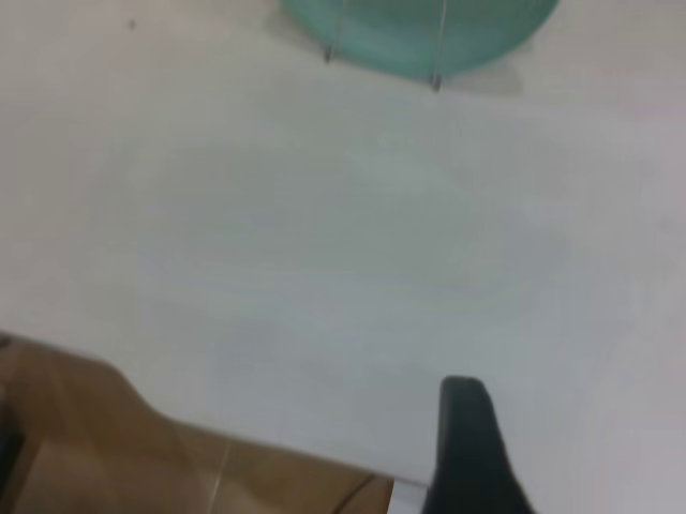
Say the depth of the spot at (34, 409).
about 39.7 centimetres
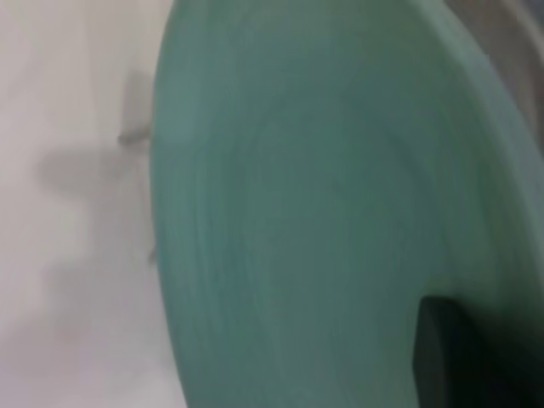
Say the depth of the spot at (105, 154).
about 36.5 centimetres
